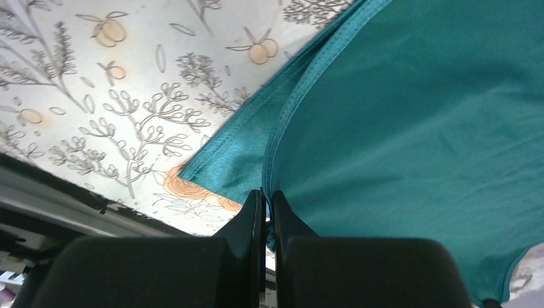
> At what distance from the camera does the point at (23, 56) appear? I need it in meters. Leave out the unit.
0.122
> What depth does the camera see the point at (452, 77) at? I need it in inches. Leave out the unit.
6.5
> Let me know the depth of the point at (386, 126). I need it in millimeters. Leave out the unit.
179
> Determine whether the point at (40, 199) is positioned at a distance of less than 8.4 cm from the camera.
no
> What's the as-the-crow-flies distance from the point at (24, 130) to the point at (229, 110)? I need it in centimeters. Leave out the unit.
11.1
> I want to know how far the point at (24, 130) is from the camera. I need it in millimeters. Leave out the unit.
148
